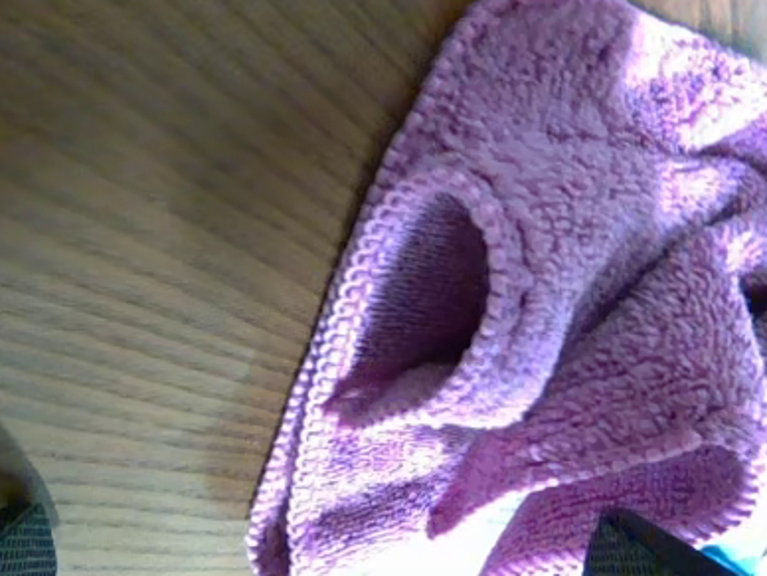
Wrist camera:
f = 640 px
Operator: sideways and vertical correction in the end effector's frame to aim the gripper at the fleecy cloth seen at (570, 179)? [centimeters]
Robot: right 4 / up 5
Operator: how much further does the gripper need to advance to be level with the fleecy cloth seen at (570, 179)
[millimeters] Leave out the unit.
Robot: 29
